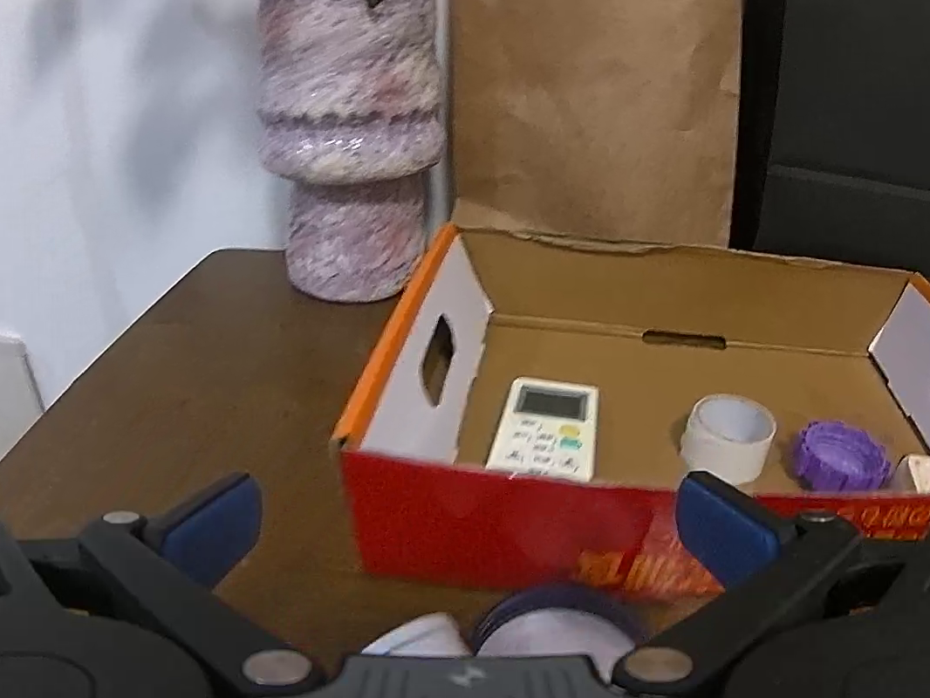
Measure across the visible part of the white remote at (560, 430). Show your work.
Physical size ≈ 4.9 cm
Opposite edges: (499, 422), (596, 435)
Apparent size = √((596 - 499)² + (435 - 422)²) = 98 px
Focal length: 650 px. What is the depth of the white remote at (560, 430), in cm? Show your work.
Distance from the camera = focal length × physical size / apparent size = 650 × 4.9 / 98 = 32.5 cm
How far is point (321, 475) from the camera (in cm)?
31.4
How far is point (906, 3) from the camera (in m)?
0.322
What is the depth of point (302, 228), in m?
0.461
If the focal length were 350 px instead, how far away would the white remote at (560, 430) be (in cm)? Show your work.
Distance from the camera = focal length × physical size / apparent size = 350 × 4.9 / 98 = 17.5 cm
